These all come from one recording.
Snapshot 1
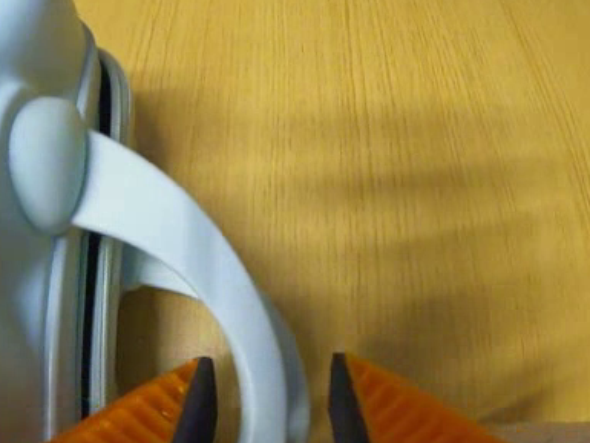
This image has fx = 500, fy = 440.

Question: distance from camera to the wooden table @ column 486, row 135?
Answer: approximately 0.268 m

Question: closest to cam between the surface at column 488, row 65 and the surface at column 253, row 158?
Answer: the surface at column 253, row 158

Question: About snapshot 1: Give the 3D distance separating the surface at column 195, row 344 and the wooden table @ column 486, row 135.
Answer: approximately 0.204 m

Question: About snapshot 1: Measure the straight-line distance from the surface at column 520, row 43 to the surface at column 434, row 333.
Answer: approximately 0.237 m

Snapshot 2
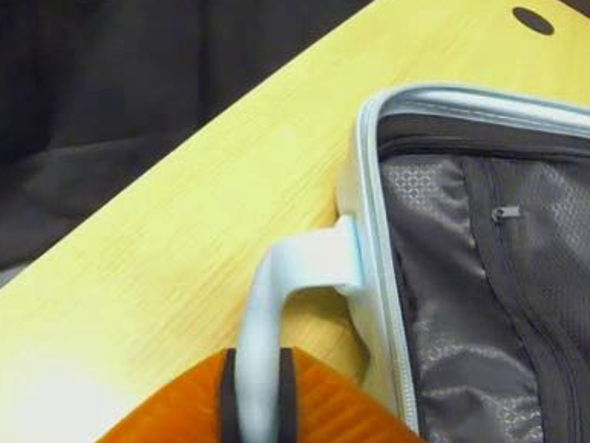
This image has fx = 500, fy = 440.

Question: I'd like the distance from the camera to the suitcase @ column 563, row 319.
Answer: approximately 0.186 m

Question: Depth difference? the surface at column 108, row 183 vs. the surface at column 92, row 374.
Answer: approximately 0.676 m

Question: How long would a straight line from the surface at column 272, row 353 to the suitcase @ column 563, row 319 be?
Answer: approximately 0.133 m

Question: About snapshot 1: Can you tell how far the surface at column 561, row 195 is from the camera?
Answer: approximately 0.258 m

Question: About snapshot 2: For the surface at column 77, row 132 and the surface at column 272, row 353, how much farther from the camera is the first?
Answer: approximately 0.626 m

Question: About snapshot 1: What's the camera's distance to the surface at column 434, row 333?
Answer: approximately 0.223 m

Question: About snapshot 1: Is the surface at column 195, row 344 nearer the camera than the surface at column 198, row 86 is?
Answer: yes

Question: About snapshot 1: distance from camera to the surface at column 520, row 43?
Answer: approximately 0.303 m

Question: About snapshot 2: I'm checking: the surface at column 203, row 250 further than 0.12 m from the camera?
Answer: yes

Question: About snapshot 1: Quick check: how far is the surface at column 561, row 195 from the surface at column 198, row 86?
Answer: approximately 0.223 m

